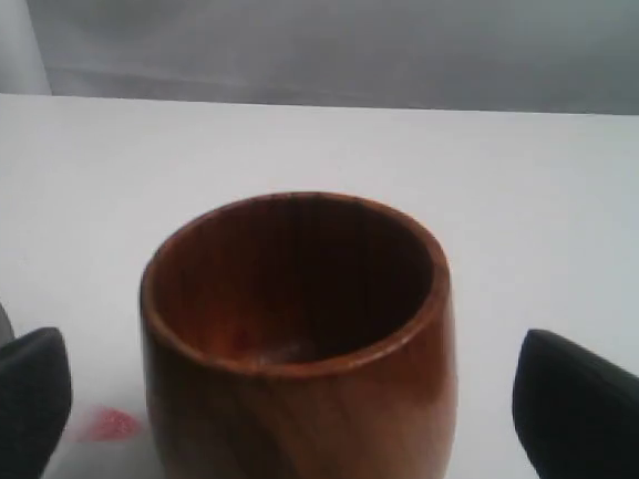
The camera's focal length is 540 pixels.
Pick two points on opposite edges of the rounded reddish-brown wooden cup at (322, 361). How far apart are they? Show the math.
True size ≈ 6.4 cm
Opposite edges: (144, 361), (455, 361)
Size in the image = 455 - 144 = 311 px
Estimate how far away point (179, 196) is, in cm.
31.3
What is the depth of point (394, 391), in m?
0.10
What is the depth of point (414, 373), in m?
0.10
